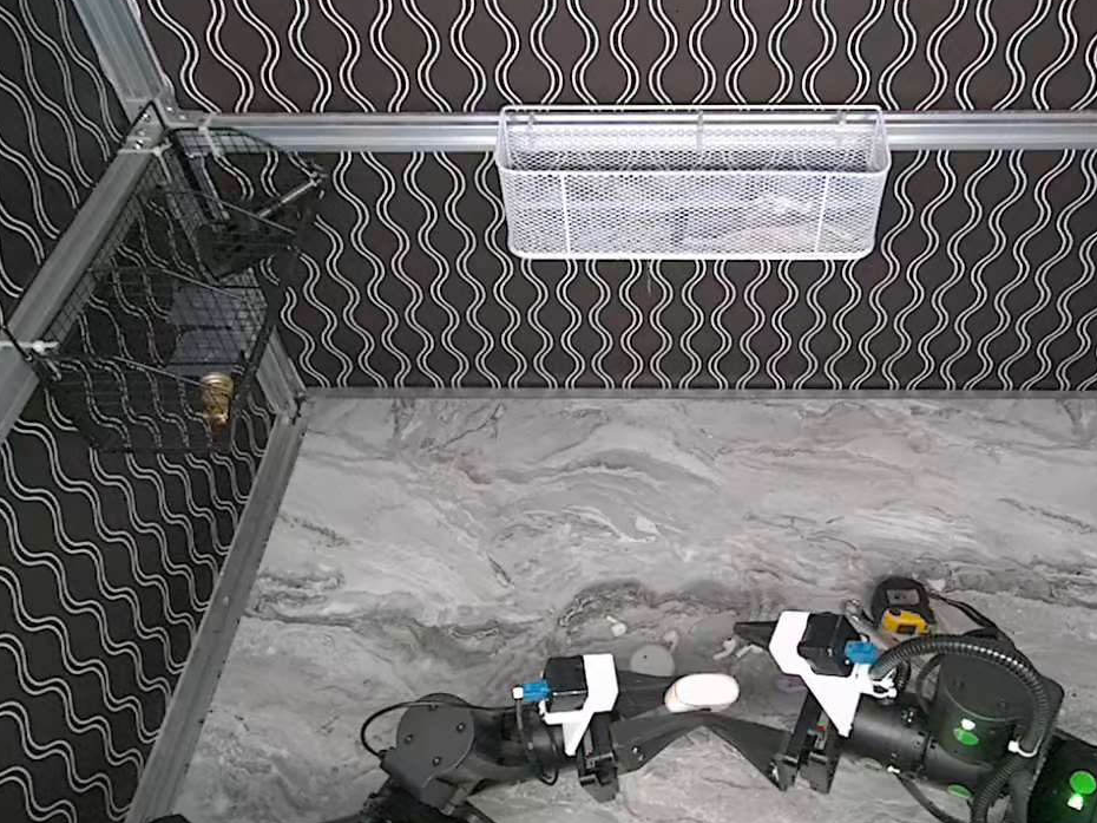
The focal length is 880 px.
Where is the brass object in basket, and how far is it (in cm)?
(212, 383), 83.8 cm
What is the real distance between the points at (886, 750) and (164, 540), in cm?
80.7
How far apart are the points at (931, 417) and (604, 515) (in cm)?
47.2
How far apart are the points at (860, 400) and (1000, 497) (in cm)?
23.5
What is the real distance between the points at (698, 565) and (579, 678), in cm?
47.0
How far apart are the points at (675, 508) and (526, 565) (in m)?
0.199
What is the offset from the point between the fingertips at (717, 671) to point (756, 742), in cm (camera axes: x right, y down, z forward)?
2.2, 3.5, -6.2
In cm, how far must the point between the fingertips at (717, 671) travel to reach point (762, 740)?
7.7
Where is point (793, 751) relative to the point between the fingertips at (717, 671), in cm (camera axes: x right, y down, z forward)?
4.5, 3.7, -7.7
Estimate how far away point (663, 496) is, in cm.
112.5
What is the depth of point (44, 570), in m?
0.786
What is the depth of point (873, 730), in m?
0.591
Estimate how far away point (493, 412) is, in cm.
121.3
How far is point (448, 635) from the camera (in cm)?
99.4
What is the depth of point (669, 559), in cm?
106.2
